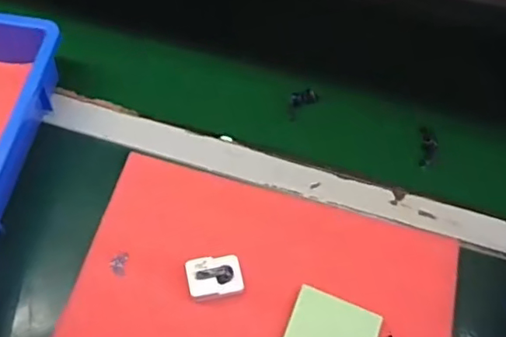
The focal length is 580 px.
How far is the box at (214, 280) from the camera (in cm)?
54.7
